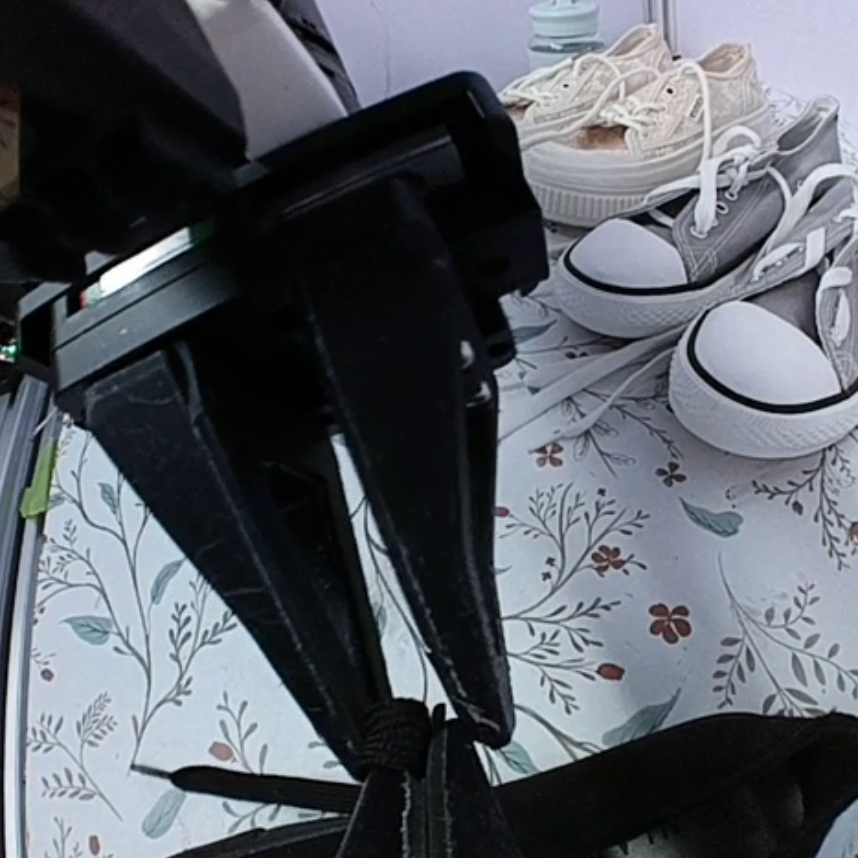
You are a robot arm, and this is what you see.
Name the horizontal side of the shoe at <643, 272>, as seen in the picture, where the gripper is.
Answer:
Left.
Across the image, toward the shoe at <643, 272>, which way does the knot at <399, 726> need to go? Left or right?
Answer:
Right.
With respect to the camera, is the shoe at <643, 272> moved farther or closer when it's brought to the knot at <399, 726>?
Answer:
Closer.
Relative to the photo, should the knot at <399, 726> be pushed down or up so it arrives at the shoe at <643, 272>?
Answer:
Up.
